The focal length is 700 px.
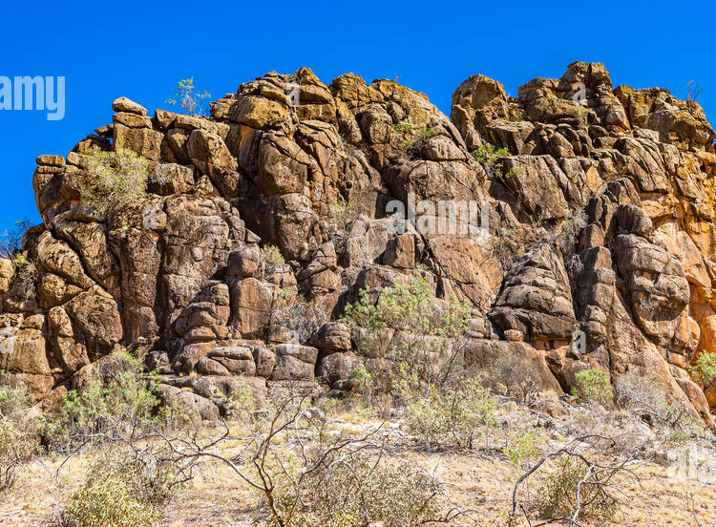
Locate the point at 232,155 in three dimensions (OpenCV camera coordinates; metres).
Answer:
(-6.90, -6.07, 39.93)

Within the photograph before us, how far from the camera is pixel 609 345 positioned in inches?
1287

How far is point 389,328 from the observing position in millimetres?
30865

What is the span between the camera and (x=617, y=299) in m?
34.0

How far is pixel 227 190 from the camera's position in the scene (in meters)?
39.0

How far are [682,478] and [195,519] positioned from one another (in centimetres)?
1353

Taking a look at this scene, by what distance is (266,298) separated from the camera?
113 feet

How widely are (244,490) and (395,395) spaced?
11.8 metres

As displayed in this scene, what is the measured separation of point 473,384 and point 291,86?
24.3 meters

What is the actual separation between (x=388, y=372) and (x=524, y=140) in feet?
71.4

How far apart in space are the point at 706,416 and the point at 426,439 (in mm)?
18346

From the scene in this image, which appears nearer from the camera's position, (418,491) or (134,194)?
(418,491)

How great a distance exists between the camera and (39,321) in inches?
1368

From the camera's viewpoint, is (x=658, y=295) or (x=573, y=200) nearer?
(x=658, y=295)

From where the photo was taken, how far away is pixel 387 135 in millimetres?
41941

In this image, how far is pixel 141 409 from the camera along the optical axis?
26.7m

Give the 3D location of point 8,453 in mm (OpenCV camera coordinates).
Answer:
(-9869, 5422, 21106)

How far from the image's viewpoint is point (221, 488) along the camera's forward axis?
56.8 feet

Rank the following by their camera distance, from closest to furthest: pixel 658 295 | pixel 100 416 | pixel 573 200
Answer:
pixel 100 416 → pixel 658 295 → pixel 573 200

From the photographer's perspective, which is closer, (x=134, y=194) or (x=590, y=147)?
(x=134, y=194)

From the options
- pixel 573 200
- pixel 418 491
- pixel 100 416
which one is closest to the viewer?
pixel 418 491

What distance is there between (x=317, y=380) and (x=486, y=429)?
925cm

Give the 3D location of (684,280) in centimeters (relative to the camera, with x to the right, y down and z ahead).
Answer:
(1739, 88, 3533)
